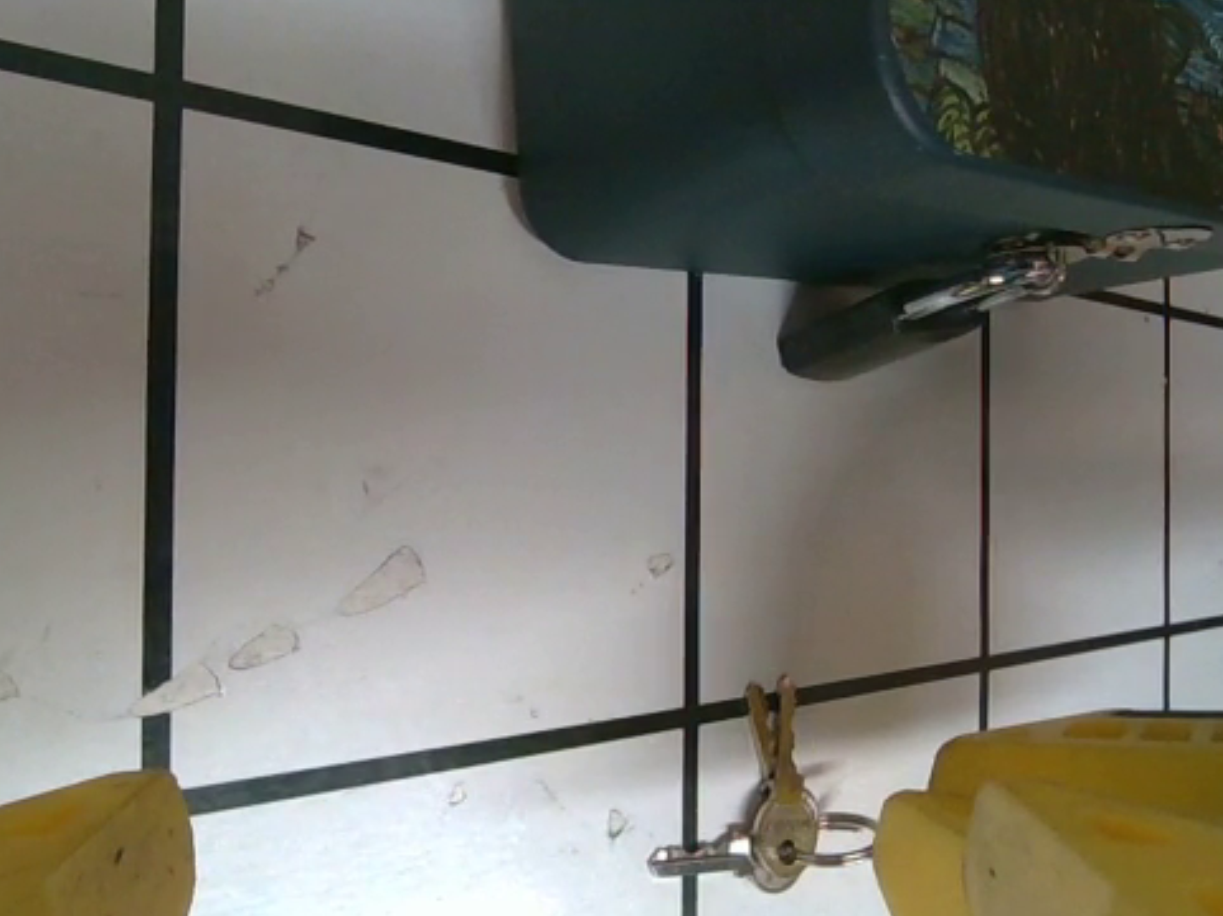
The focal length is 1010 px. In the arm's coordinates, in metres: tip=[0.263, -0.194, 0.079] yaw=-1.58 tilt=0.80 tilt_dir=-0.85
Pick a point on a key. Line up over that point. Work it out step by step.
Key: pixel (724, 853)
Going straight down, the gripper lands at: (295, 704)
Error right in the picture ≈ 0.088 m
Error up in the picture ≈ -0.040 m
Picture right, in the arm's axes = (cos(yaw), sin(yaw)) = (cos(-1.58), sin(-1.58)) = (-0.009, -1.000)
Picture up, in the arm's axes = (-sin(yaw), cos(yaw)) = (1.000, -0.009)
Move = error right · picture right + error up · picture up = 0.088 · (-0.009, -1.000) + (-0.040) · (1.000, -0.009) = (-0.041, -0.088) m
New position = tip + move = (0.263, -0.194) + (-0.041, -0.088) = (0.222, -0.282) m
Distance to move = √((-0.041)² + (-0.088)²) = 0.097 m
Already lined up (within 0.02 m)? 0.097 ≥ 0.02, so no
